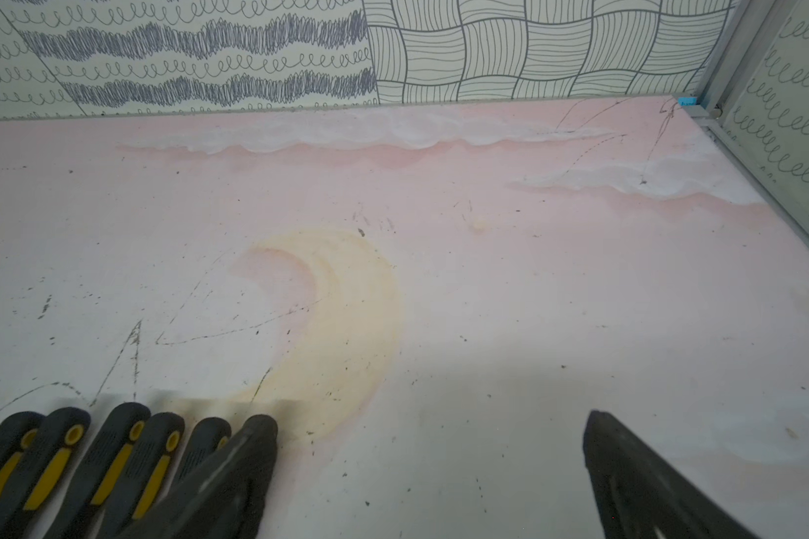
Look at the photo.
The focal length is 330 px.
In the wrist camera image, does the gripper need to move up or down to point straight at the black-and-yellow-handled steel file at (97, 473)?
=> Down.
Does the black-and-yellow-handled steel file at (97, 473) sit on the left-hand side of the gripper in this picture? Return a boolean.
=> True
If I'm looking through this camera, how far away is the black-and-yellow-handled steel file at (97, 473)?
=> 153 mm.
